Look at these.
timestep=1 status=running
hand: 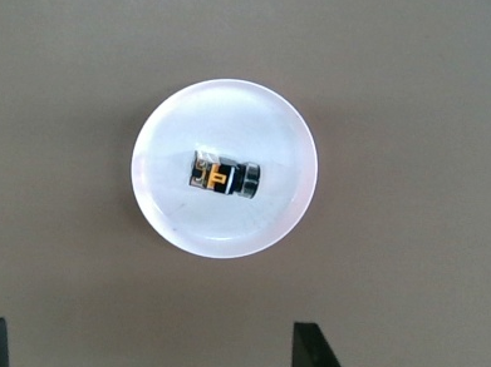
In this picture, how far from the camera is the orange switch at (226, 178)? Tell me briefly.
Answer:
Maybe 18.5 inches.
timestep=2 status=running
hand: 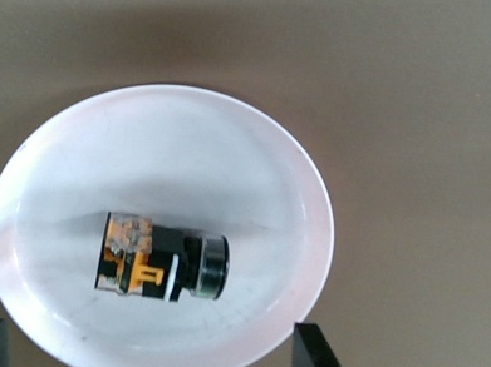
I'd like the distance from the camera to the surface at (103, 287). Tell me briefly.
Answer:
Looks like 9.6 inches.
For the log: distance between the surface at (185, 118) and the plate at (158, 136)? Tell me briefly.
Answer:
~0.7 inches
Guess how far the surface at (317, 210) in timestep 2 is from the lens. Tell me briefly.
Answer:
10.6 inches from the camera.
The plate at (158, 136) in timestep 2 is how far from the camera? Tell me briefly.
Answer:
It's roughly 9.8 inches from the lens.
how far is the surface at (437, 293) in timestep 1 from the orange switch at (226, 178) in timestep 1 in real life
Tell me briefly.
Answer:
Just about 11.0 inches.
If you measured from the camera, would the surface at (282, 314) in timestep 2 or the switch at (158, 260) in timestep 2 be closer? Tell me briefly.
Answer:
the switch at (158, 260) in timestep 2
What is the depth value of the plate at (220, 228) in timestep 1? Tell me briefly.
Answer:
It's roughly 20.5 inches from the lens.
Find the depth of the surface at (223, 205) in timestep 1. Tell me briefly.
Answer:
About 20.2 inches.
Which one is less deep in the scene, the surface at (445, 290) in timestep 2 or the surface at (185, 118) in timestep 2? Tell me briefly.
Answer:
The surface at (185, 118) in timestep 2.
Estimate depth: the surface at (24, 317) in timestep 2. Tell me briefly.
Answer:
About 10.4 inches.
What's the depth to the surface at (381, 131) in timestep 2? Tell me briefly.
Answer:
10.7 inches or so.
